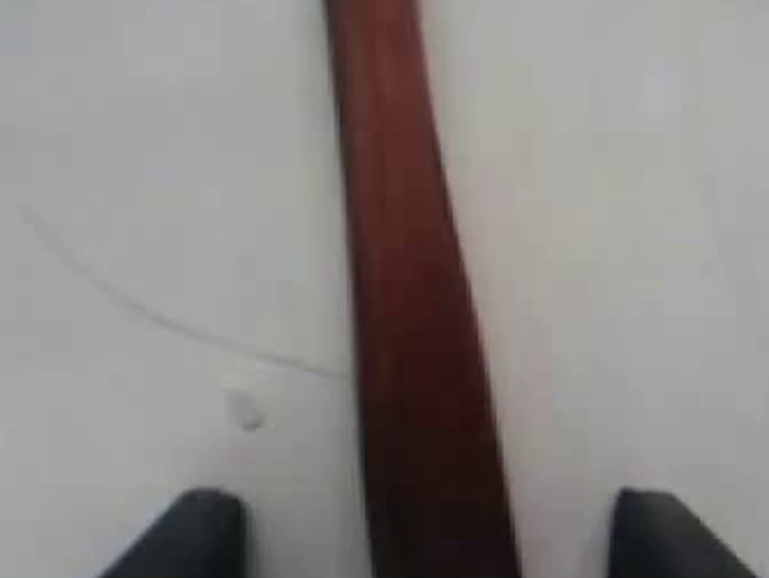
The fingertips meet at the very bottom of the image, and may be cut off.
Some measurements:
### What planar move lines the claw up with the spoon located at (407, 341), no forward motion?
left 0.002 metres and up 0.028 metres

